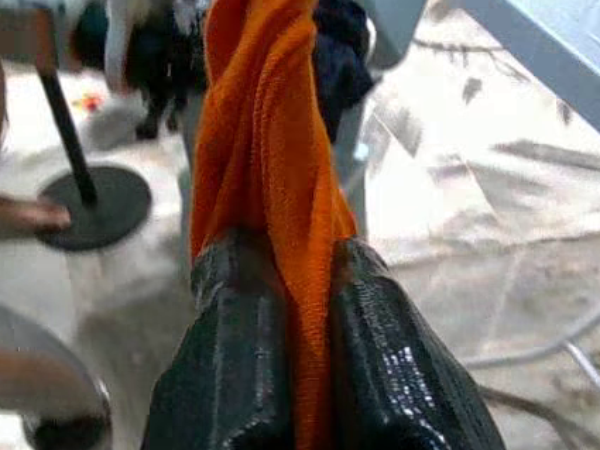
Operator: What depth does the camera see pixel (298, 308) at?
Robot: Maybe 7.3 centimetres.
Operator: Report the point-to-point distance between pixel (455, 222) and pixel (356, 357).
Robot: About 134.8 centimetres, straight-line.
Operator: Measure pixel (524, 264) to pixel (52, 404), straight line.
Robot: Straight line: 105.4 centimetres.
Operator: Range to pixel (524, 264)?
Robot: Maybe 128.4 centimetres.
